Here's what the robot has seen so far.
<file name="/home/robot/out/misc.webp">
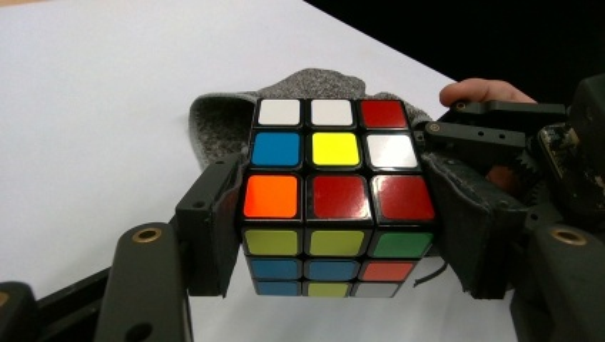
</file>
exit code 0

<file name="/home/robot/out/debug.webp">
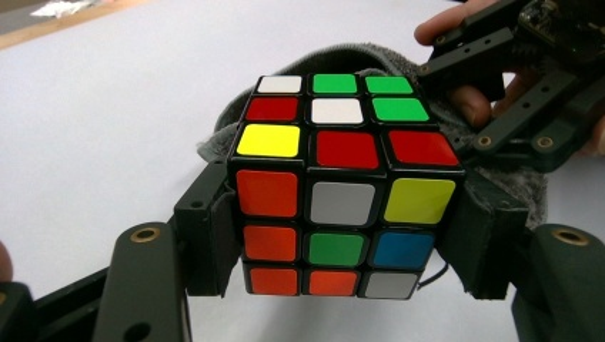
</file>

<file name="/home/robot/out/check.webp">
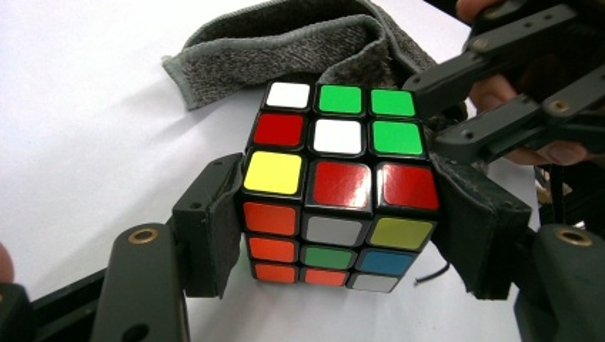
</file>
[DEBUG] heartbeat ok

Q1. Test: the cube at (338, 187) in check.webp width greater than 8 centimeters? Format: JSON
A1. {"answer": false}

